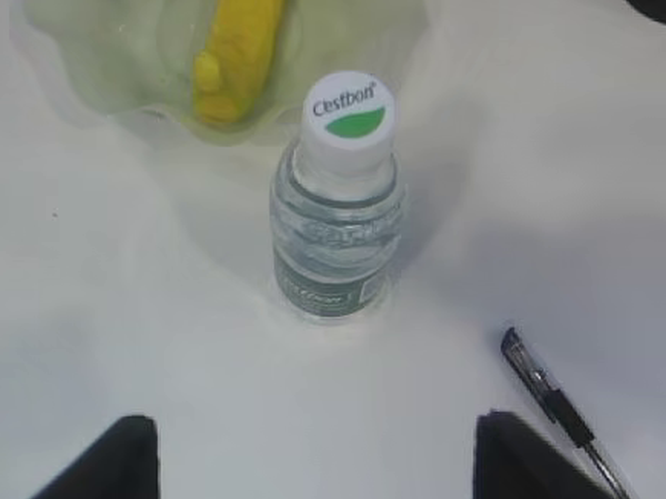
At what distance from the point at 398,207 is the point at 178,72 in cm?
22.5

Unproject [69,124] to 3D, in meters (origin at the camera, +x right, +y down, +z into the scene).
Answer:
(-0.157, -0.074, 0.447)

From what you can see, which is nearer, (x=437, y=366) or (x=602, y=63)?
(x=437, y=366)

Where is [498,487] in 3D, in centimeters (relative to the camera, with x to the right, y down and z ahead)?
(2.3, 3.3, 10.6)

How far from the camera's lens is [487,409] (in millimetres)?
390

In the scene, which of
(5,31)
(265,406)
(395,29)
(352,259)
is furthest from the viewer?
(5,31)

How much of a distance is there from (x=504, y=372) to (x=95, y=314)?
0.22 m

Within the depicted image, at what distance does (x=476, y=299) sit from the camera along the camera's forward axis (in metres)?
0.41

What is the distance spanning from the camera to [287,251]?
1.053ft

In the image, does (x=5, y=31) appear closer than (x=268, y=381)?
No

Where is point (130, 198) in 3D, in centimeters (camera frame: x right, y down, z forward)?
(-11.6, -3.0, 43.1)

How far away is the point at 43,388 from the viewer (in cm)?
38.8

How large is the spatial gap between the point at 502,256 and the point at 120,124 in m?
0.24

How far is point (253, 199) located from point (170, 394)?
119 millimetres

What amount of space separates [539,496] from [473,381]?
310mm

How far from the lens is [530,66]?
47.1cm

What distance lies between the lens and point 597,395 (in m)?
0.40

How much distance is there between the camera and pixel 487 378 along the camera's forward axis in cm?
39.6

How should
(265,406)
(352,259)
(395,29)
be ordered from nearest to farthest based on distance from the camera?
1. (352,259)
2. (265,406)
3. (395,29)

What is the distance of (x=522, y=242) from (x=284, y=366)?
0.494ft

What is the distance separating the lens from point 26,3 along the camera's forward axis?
1.361 ft

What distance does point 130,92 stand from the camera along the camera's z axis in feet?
1.43

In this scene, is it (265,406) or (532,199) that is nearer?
(265,406)
